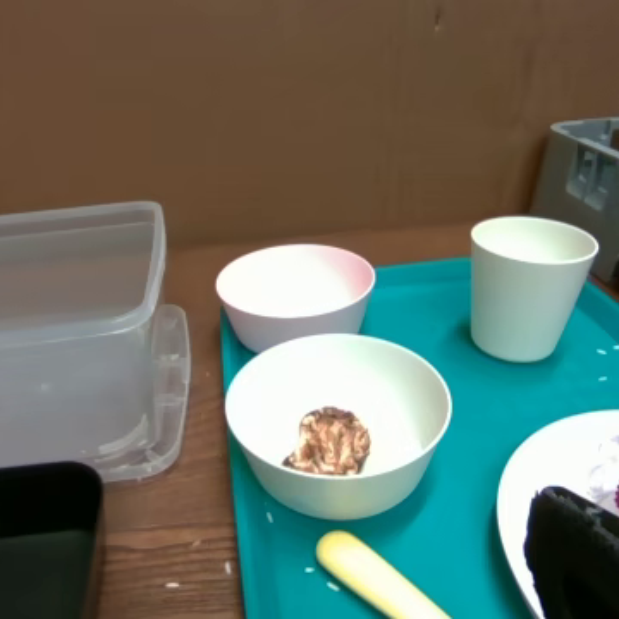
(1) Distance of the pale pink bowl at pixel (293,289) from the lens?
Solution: Roughly 47.1 cm.
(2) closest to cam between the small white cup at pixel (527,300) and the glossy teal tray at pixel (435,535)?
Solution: The closer one is the glossy teal tray.
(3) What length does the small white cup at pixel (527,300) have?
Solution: I'd guess 10.1 cm.
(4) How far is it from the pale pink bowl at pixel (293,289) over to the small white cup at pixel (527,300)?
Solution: Around 18.4 cm.
